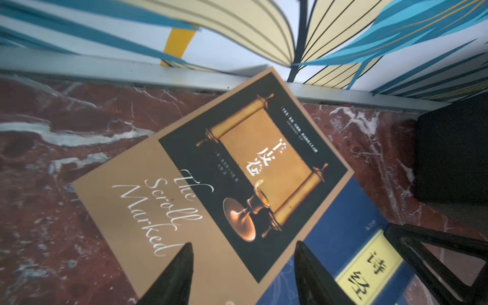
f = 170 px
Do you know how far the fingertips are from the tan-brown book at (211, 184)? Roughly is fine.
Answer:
6 centimetres.
